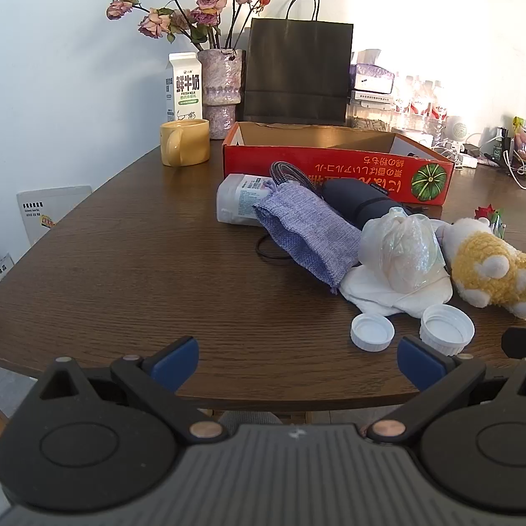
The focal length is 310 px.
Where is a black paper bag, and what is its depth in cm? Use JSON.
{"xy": [296, 72], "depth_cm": 65.5}
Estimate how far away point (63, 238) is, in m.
0.30
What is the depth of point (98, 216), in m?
0.34
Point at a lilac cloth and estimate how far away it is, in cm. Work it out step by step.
Pixel: (299, 221)
Endpoints: (267, 196), (352, 266)
Apparent size = sqrt((352 - 267)^2 + (266 - 196)^2) = 110 px
Physical size: about 8.8 cm
Distance = focal length * physical size / apparent size = 310 * 8.8 / 110 = 24.8 cm
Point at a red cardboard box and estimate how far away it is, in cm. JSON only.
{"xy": [412, 172], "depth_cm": 40.1}
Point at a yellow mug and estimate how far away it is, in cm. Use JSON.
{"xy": [185, 140], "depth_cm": 49.3}
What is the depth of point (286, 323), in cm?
21.7
